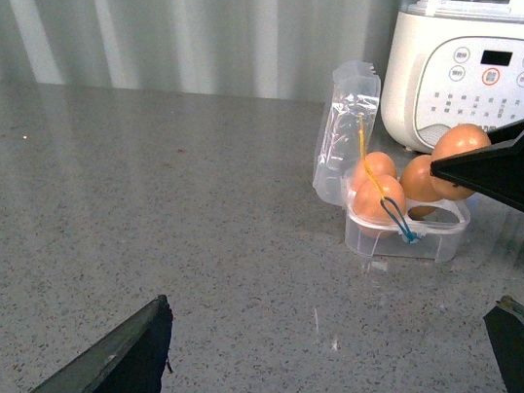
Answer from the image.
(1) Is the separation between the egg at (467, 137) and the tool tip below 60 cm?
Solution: Yes
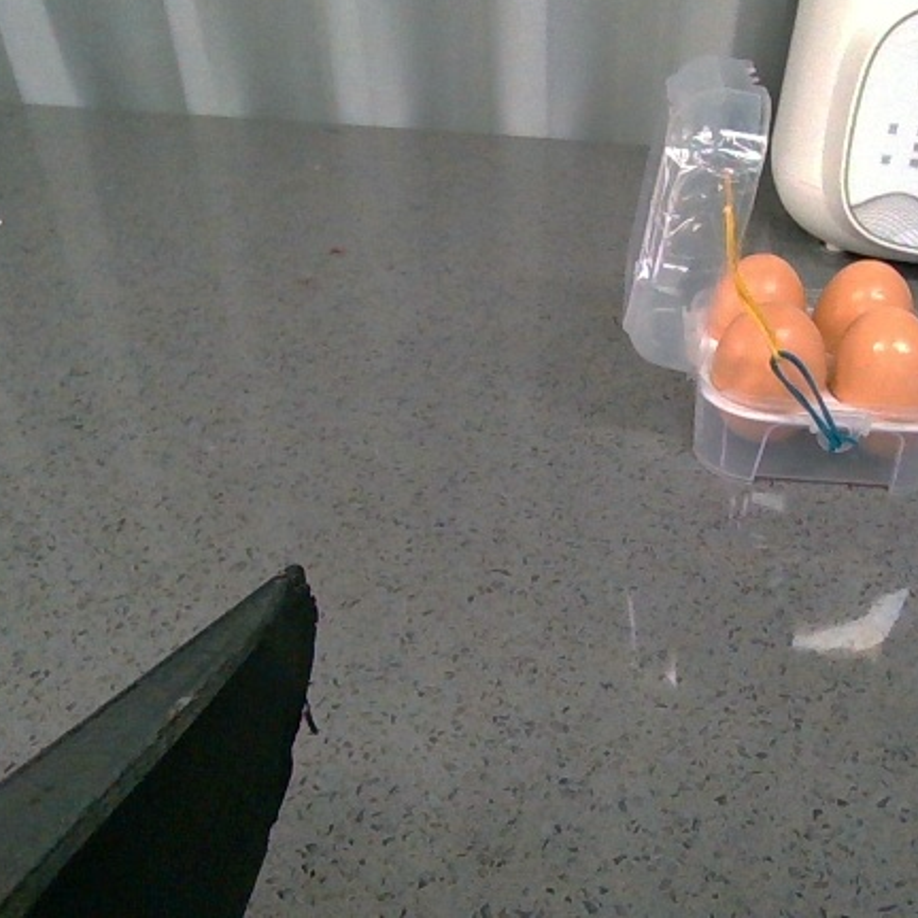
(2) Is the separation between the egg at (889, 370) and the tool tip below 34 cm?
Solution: Yes
